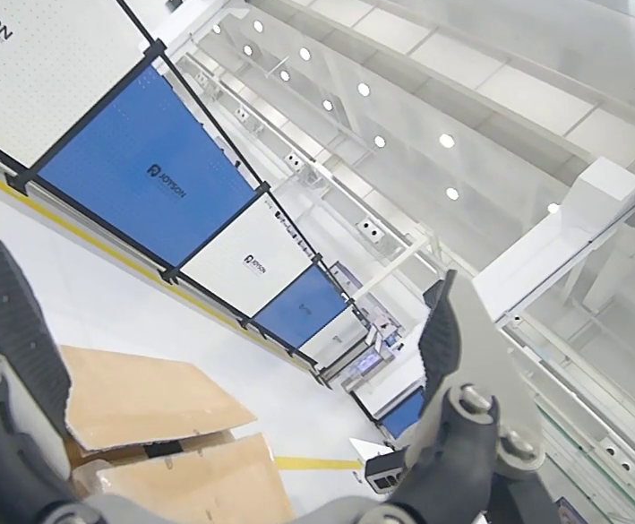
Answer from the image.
- Determine whether the spot at (366, 135) is located at a distance greater than 10 meters from the camera.
[a] Yes
[b] No
- [b] No
- Do you think the spot at (89, 24) or the spot at (406, 310) is closer to the camera?
[a] the spot at (406, 310)
[b] the spot at (89, 24)
- [b] the spot at (89, 24)
- Estimate depth: the spot at (301, 342).
[a] 16.3 meters
[b] 7.9 meters
[c] 11.4 meters
[d] 5.5 meters
- [d] 5.5 meters
- Distance of the spot at (69, 205) from the lens?
[a] 5.8 meters
[b] 2.5 meters
[c] 3.8 meters
[d] 1.6 meters
- [b] 2.5 meters
- In this photo, does the spot at (450, 487) lie less than 0.1 meters from the point the shot was taken from?
[a] Yes
[b] No
- [a] Yes
